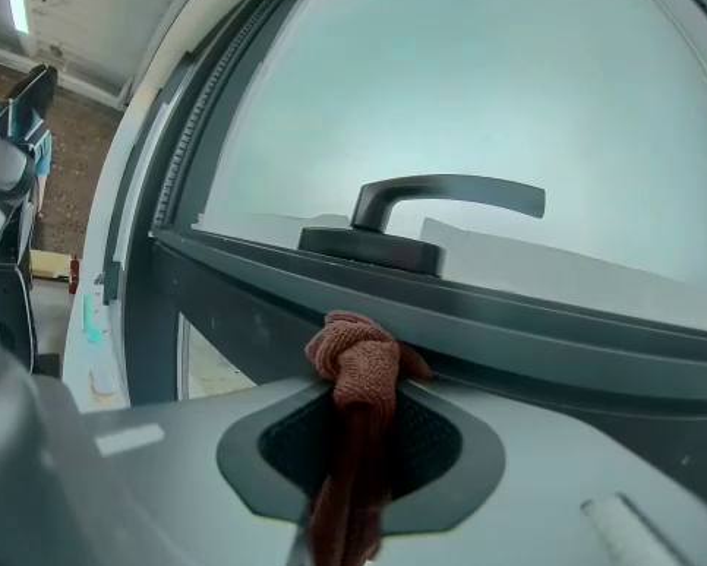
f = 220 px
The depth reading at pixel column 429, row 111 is 164 mm.
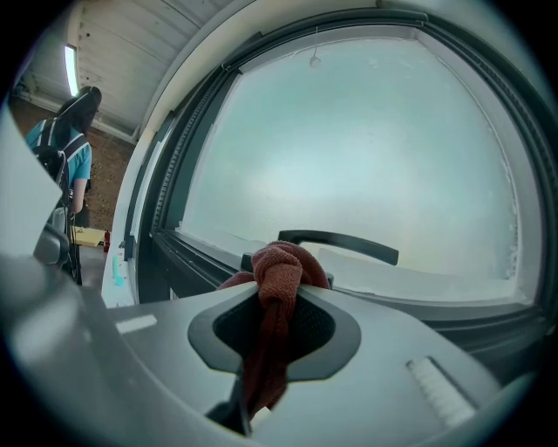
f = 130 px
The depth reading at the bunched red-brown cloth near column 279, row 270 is 88 mm.
